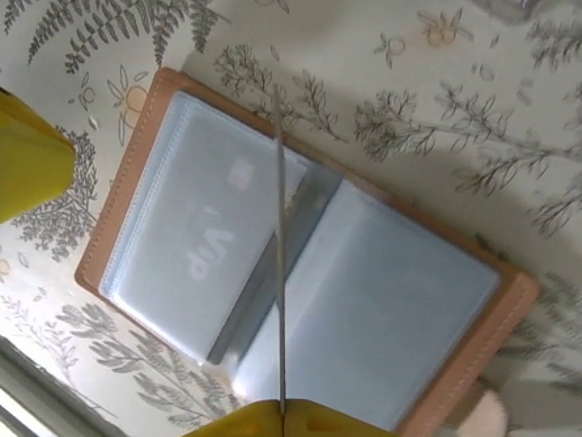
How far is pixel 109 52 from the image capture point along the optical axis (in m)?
0.211

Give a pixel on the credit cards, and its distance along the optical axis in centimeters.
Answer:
[204,232], 19.7 centimeters

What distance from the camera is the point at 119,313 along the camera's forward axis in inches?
9.01

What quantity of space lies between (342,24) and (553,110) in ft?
0.247

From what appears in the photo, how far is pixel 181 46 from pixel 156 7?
0.74 inches

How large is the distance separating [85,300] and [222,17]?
0.460ft

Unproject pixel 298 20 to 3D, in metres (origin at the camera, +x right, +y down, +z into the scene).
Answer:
(0.003, -0.071, 0.185)

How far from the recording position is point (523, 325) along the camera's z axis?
17.5cm

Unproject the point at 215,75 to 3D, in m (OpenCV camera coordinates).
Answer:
(-0.029, -0.055, 0.198)

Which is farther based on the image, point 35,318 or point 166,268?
point 35,318

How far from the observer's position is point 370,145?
0.601 feet

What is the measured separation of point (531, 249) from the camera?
6.74 inches

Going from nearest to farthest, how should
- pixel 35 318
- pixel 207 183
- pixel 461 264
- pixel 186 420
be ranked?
pixel 461 264
pixel 207 183
pixel 186 420
pixel 35 318

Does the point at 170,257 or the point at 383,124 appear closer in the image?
the point at 383,124

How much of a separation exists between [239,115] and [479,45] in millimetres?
85

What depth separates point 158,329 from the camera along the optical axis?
8.36 inches

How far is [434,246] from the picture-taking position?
0.563 feet

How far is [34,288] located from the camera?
244 mm
